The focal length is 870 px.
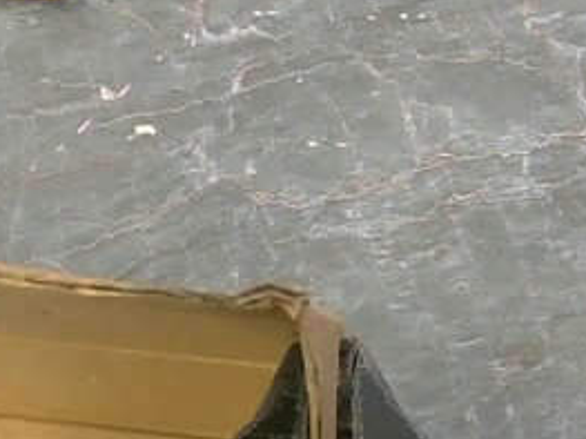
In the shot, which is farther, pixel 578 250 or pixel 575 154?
pixel 575 154

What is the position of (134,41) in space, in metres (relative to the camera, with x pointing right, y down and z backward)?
(-0.064, -0.072, -0.364)

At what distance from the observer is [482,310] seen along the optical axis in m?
0.283

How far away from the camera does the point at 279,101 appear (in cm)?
34.0

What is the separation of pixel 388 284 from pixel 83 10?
7.23 inches

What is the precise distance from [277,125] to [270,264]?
6.2 centimetres

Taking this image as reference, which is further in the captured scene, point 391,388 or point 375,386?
point 391,388

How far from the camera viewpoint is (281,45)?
0.358 m

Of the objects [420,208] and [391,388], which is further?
[420,208]

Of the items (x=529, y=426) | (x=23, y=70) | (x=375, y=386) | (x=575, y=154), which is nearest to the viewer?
(x=375, y=386)

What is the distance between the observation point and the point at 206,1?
375 millimetres

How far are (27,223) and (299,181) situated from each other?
0.097 meters

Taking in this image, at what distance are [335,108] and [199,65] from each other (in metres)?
0.059

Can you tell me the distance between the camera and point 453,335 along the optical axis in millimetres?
278

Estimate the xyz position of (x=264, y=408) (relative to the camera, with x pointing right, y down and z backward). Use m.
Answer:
(-0.004, 0.025, -0.114)

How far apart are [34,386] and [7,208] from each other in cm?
10.2

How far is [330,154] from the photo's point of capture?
324mm

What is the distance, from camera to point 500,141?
0.323 m

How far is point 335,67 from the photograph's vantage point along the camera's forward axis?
349 millimetres

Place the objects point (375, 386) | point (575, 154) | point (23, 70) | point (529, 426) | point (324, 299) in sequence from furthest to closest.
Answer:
point (23, 70) → point (575, 154) → point (324, 299) → point (529, 426) → point (375, 386)

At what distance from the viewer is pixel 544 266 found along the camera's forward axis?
29.1 centimetres

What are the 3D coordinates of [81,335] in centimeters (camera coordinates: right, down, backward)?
(-4.7, 2.6, -19.8)

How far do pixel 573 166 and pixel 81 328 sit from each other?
0.197 metres
